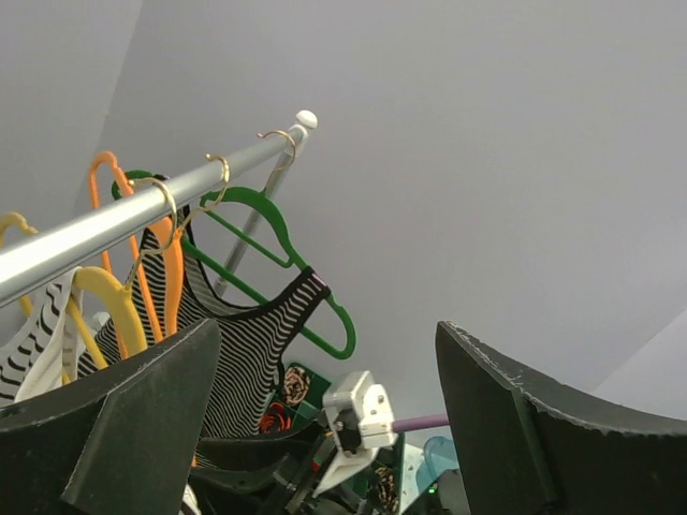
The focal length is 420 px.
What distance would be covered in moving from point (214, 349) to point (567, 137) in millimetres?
739

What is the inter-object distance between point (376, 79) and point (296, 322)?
39.2 centimetres

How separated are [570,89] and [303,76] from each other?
1.405 feet

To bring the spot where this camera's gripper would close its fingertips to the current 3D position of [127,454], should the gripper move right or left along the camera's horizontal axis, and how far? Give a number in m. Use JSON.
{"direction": "left", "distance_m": 0.037}

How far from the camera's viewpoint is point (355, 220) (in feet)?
2.514

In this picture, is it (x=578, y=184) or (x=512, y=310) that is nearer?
(x=578, y=184)

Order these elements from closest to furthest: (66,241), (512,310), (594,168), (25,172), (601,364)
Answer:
(66,241), (25,172), (594,168), (512,310), (601,364)

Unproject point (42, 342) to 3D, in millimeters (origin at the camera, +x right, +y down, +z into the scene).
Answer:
(-238, 63, 320)

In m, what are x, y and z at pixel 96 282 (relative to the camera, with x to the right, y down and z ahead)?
(-0.180, 0.015, 0.294)

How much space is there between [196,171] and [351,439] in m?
0.214

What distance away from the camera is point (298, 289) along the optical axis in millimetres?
540

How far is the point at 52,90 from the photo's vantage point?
556 mm

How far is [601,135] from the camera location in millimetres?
705

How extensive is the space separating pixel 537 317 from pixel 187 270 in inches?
27.90

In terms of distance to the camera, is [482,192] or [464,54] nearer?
[464,54]

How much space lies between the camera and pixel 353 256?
0.802m

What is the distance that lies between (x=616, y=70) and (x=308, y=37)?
0.486 m

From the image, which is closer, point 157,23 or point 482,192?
point 157,23

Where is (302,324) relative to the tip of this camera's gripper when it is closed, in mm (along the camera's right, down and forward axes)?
(-56, 60, 408)

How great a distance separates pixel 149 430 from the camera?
0.307ft

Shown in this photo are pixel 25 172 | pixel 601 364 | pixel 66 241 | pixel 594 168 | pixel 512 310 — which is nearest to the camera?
pixel 66 241

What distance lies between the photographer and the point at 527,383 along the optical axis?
0.088 m

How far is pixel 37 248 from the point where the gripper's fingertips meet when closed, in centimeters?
13.0

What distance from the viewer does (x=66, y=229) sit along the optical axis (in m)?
0.189

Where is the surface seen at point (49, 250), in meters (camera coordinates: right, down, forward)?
(-0.129, -0.004, 0.178)

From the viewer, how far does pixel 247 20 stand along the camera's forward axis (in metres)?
0.604

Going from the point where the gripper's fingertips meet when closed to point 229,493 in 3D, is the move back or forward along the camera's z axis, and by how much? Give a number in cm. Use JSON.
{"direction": "forward", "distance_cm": 14.1}
